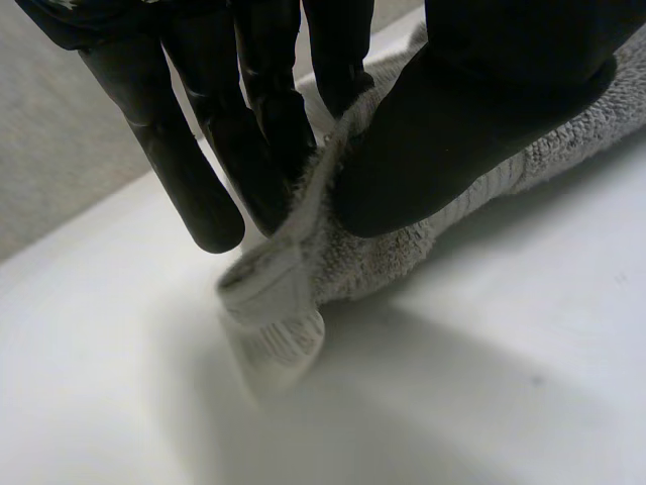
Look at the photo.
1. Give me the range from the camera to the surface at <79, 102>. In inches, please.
Somewhere near 19.8 inches.
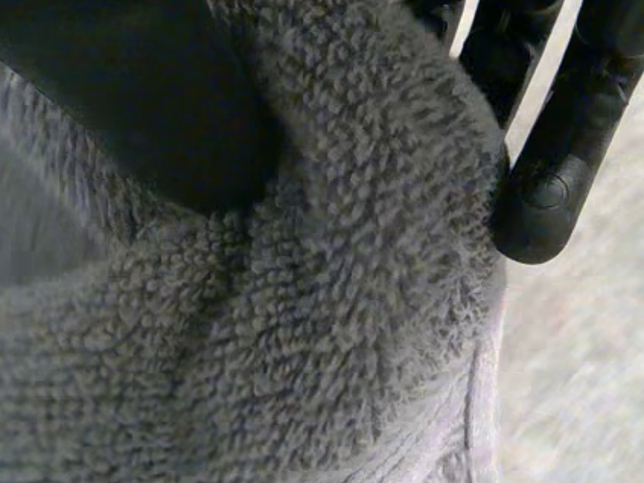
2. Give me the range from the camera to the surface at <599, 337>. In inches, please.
Somewhere near 23.4 inches.
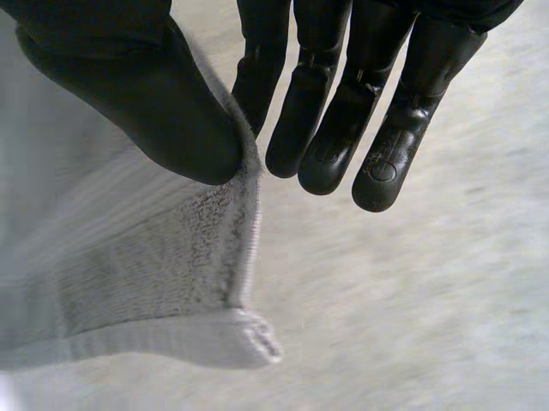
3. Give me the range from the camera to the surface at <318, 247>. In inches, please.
Somewhere near 22.9 inches.
